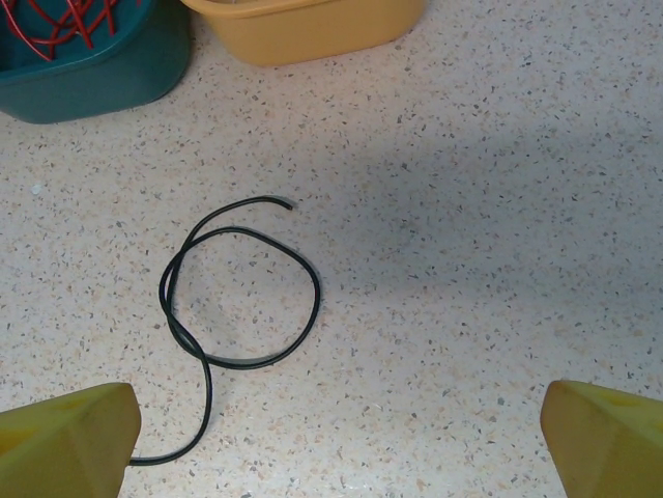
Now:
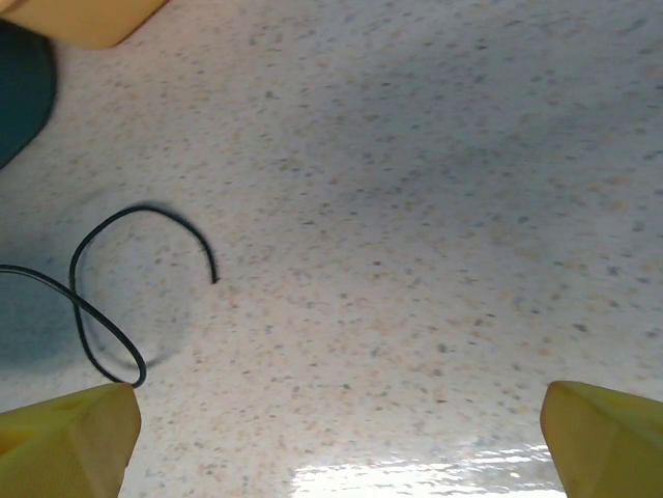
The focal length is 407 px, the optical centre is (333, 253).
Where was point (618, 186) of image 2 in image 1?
[643, 321]
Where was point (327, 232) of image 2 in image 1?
[428, 289]
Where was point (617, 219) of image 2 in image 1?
[639, 342]
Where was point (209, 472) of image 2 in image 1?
[253, 468]
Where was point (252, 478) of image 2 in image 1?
[299, 481]
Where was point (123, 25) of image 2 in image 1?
[289, 58]
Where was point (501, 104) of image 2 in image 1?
[580, 242]
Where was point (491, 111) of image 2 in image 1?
[572, 244]
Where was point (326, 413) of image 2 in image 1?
[390, 434]
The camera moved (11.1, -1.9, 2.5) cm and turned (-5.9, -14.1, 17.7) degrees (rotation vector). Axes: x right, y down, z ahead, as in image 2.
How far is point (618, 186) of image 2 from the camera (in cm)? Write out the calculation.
Same point in image 1: (643, 321)
Lens distortion: small
With the camera's turn undone = (643, 321) rotated by (5.9, 14.1, -17.7) degrees = (843, 150)
Parallax in x = 843 - 618 = 225 px
Pixels from centre = 843 - 333 = 510 px
Depth = (focal length · move right - pixels from centre · move ahead) / parallax = (407 · 11.1 - 510 · 2.5) / 225 = (4517.7 - 1275) / 225 = 3242.7 / 225 = 14.4 cm
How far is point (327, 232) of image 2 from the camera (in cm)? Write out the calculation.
Same point in image 1: (428, 289)
Lens distortion: small
With the camera's turn undone = (428, 289) rotated by (5.9, 14.1, -17.7) degrees = (542, 199)
Parallax in x = 542 - 327 = 215 px
Pixels from centre = 542 - 333 = 209 px
Depth = (focal length · move right - pixels from centre · move ahead) / parallax = (407 · 11.1 - 209 · 2.5) / 215 = (4517.7 - 522.5) / 215 = 3995.2 / 215 = 18.6 cm
